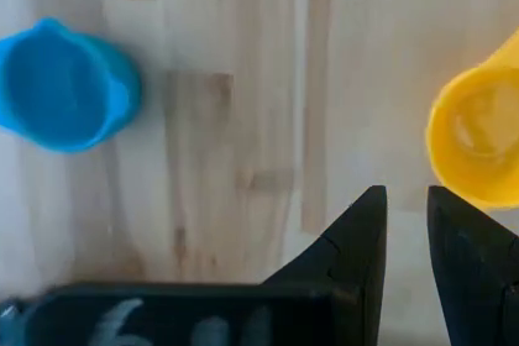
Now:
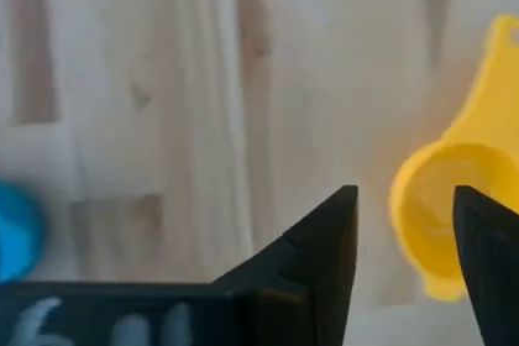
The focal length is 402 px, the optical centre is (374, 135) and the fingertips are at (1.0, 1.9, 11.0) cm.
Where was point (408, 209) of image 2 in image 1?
[443, 133]
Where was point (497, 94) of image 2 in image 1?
out of view
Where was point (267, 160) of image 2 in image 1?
[325, 60]
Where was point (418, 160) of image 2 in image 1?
[460, 78]
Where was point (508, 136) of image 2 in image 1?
out of view
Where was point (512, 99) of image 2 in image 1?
out of view
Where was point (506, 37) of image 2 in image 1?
out of view
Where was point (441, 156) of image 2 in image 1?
[484, 79]
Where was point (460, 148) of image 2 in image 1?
[505, 72]
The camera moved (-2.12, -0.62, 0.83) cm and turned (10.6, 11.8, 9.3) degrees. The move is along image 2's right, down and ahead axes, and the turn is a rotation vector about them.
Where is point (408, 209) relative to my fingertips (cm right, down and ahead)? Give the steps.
Match in image 1: (443, 133)
Lens distortion: small
Without the rotation = (443, 133) rotated by (-10.6, -11.8, -9.3) degrees = (365, 203)
Parallax in x = 365 - 408 = -43 px
Pixels from centre = 365 - 374 = -9 px
Depth = (focal length × move right - pixels from centre × move ahead) / parallax = (402 × (-2.12) - (-9) × 0.83) / (-43) = (-852.24 - (-7.47)) / (-43) = -844.77 / (-43) = 19.6 cm
Right of the camera = (x - centre x) × depth / focal length = (408 - 374) × 19.6 / 402 = 1.7 cm
Down from the camera = (y - centre y) × depth / focal length = (209 - 135) × 19.6 / 402 = 3.6 cm
Offset = (right, down, depth) - fingertips = (1.7, 3.6, 19.6) - (1.0, 1.9, 11.0) = (0.7, 1.7, 8.6) cm
Between the fingers? no
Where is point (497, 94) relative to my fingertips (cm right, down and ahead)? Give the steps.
Match in image 1: out of view, so can't triangulate
Depth by eye ≈ 19.1 cm
Right of the camera = (x - centre x) × depth / focal length = (497 - 374) × 19.1 / 402 = 5.8 cm
Down from the camera = (y - centre y) × depth / focal length = (94 - 135) × 19.1 / 402 = -1.9 cm
Offset = (right, down, depth) - fingertips = (5.8, -1.9, 19.1) - (1.0, 1.9, 11.0) = (4.8, -3.8, 8.1) cm
Between the fingers? no
